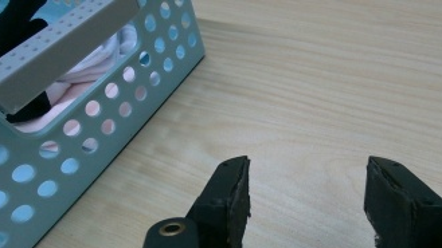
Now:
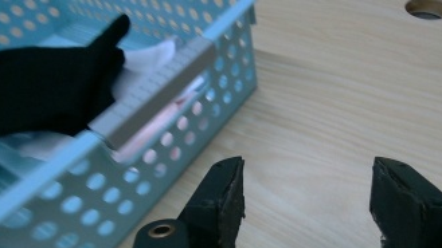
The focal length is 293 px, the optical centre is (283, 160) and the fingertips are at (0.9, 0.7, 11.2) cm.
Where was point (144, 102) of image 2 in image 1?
[41, 52]
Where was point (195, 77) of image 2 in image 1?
[116, 32]
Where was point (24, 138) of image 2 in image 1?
out of view
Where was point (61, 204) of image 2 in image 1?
out of view
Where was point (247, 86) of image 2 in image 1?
[193, 54]
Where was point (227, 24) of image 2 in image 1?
out of view
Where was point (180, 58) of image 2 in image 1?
[91, 5]
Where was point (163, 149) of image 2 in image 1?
[89, 120]
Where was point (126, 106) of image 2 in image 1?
[17, 57]
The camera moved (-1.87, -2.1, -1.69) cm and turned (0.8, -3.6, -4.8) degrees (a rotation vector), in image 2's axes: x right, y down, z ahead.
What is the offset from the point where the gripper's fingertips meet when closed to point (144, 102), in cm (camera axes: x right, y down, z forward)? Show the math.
In image 1: (41, 52)
Lens distortion: small
With the camera's turn undone = (41, 52) rotated by (-0.8, 3.6, 4.8) degrees = (81, 43)
Parallax in x = 81 - 144 = -63 px
Pixels from centre = 81 - 283 = -202 px
Depth = (focal length × move right - pixels from centre × move ahead) / parallax = (293 × (-1.87) - (-202) × (-1.69)) / (-63) = (-547.91 - 341.38) / (-63) = -889.29 / (-63) = 14.1 cm
Right of the camera = (x - centre x) × depth / focal length = (144 - 283) × 14.1 / 293 = -6.7 cm
Down from the camera = (y - centre y) × depth / focal length = (102 - 160) × 14.1 / 293 = -2.8 cm
Offset = (right, down, depth) - fingertips = (-6.7, -2.8, 14.1) - (0.9, 0.7, 11.2) = (-7.6, -3.5, 2.9) cm
Is that point where the fingertips would close? no
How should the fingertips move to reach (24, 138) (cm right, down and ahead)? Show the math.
In image 1: out of view, so can't triangulate
Depth ≈ 22.7 cm
Right of the camera = (x - centre x) × depth / focal length = (24 - 283) × 22.7 / 293 = -20.1 cm
Down from the camera = (y - centre y) × depth / focal length = (138 - 160) × 22.7 / 293 = -1.7 cm
Offset = (right, down, depth) - fingertips = (-20.1, -1.7, 22.7) - (0.9, 0.7, 11.2) = (-21.0, -2.4, 11.5) cm
Is that point where the fingertips would close? no
